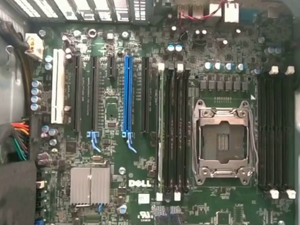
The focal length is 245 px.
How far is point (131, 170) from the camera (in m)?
0.294
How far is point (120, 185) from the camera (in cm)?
29.2
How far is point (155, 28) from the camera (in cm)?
30.3
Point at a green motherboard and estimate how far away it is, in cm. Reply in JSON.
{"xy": [144, 177], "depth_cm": 29.4}
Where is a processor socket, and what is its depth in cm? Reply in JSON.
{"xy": [223, 139], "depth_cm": 29.8}
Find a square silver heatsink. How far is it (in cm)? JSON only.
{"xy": [90, 185], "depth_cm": 28.2}
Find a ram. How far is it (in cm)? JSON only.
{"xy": [160, 127], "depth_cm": 28.6}
